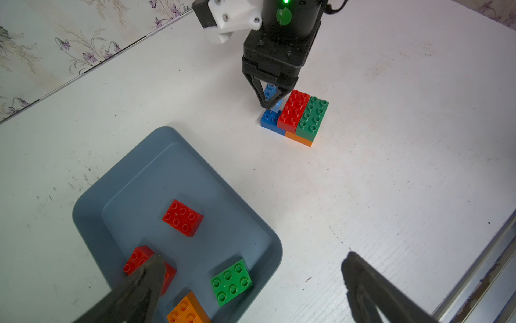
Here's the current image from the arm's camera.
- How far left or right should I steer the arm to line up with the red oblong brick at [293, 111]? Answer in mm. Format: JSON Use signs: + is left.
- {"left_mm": -63}
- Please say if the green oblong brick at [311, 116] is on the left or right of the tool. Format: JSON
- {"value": "right"}
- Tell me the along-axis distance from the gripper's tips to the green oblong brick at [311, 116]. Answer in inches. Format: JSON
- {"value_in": 8.7}
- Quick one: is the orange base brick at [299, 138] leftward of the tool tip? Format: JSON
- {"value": false}
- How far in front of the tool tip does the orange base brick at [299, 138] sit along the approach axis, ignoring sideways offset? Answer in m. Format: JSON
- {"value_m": 0.224}
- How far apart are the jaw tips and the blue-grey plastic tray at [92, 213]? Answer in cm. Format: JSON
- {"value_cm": 32.4}
